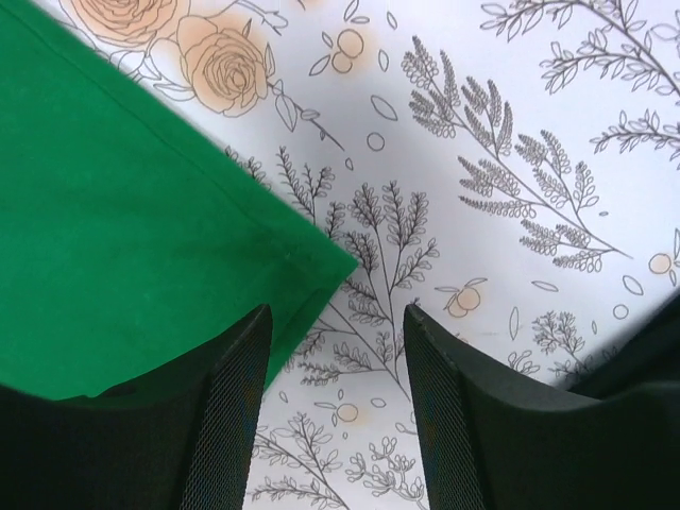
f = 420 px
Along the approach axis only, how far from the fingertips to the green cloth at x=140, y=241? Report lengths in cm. The green cloth at x=140, y=241: 2.3 centimetres.
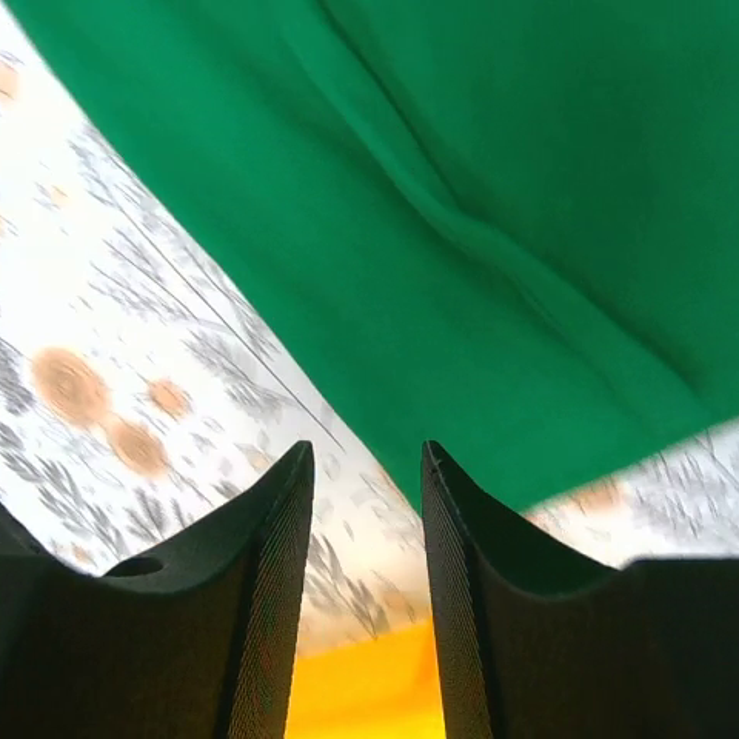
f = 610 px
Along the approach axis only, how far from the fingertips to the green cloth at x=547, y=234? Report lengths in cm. The green cloth at x=547, y=234: 6.8 centimetres.
